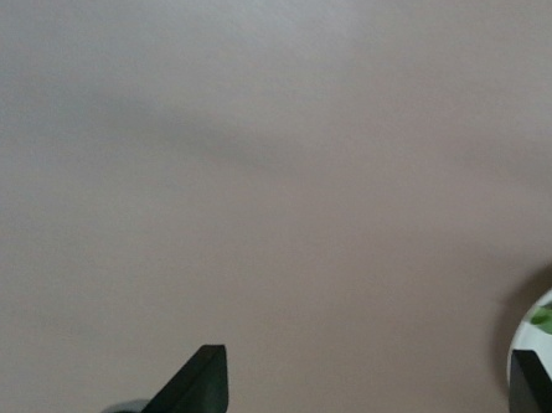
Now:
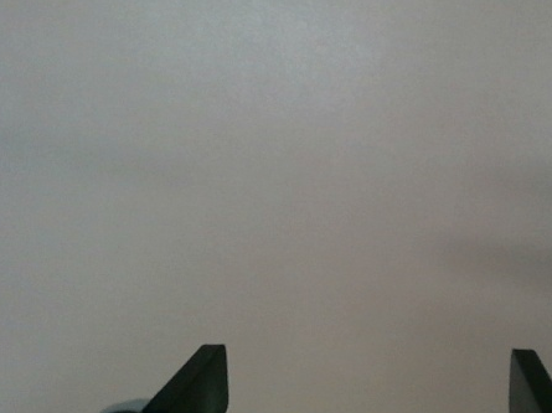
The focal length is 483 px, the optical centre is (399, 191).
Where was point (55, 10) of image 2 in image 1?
out of view
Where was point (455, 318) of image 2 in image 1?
[304, 325]
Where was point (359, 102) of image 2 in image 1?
[188, 34]
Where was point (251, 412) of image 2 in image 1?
[53, 411]
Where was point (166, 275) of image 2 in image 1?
out of view
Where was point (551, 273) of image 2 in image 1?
[426, 284]
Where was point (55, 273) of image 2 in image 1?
out of view
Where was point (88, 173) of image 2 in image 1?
out of view
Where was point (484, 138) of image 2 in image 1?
[350, 100]
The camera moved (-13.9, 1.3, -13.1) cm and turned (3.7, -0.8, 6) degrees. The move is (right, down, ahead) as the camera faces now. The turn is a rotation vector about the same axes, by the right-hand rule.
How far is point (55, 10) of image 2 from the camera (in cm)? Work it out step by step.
In image 1: out of view, so can't triangulate
Depth ≈ 54.5 cm
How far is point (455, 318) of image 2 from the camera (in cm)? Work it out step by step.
In image 1: (304, 325)
Lens distortion: small
Corrected for the turn = (304, 325) rotated by (-3.7, 0.8, -6) degrees = (325, 368)
Disparity in x = 325 − 455 = -130 px
Pixels from centre = 325 − 399 = -74 px
Depth = (focal length × move right − pixels from centre × move ahead) ÷ disparity = (483 × (-13.9) − (-74) × (-13.1)) ÷ (-130) = (-6713.7 − 969.4) ÷ (-130) = -7683.1 ÷ (-130) = 59.1 cm
